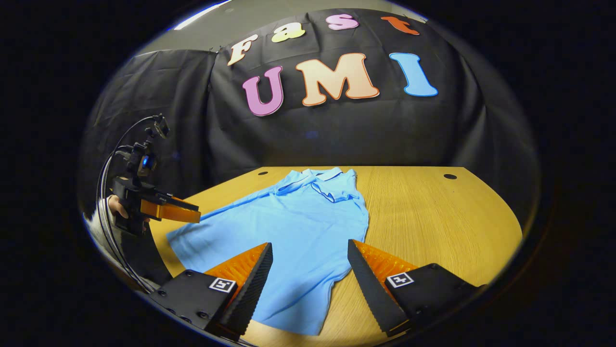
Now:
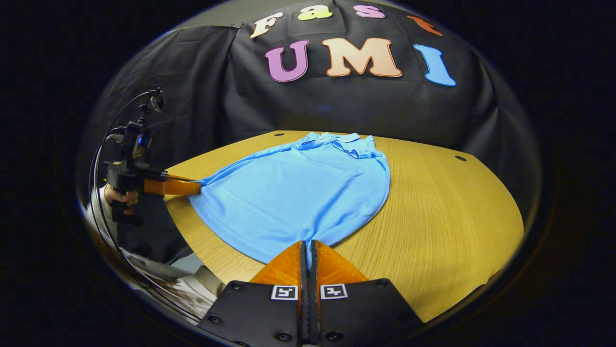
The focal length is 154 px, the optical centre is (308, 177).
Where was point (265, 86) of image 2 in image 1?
[246, 121]
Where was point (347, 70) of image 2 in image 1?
[323, 97]
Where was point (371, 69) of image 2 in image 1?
[347, 92]
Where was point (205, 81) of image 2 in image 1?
[188, 117]
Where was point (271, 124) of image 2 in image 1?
[256, 161]
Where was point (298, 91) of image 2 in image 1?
[277, 126]
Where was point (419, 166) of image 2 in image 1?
[402, 201]
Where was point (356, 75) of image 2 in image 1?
[332, 101]
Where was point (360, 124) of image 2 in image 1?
[342, 155]
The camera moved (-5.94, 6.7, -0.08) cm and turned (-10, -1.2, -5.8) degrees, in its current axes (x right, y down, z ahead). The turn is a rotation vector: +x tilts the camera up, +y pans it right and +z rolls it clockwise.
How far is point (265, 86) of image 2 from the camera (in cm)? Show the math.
Match in image 1: (246, 121)
Lens distortion: too large to triangulate
Depth ≈ 76.5 cm
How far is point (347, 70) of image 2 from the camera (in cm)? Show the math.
Match in image 1: (323, 97)
Lens distortion: too large to triangulate
Depth ≈ 55.2 cm
